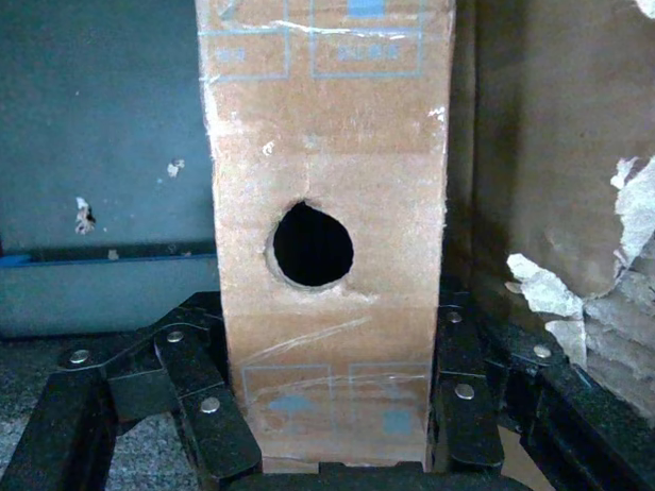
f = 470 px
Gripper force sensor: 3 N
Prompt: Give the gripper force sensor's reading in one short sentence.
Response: The gripper force sensor reads 3 N.

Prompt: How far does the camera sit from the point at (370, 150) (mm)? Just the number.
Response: 94

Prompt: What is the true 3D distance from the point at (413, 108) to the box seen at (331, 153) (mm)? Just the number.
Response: 18

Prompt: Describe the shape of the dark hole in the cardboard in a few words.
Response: Roughly round, slightly pointed on top

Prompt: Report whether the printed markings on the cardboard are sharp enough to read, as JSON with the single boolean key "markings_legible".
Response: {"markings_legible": false}

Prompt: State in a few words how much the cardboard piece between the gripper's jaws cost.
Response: Can't tell from the photo

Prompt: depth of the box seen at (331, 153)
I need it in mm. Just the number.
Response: 94

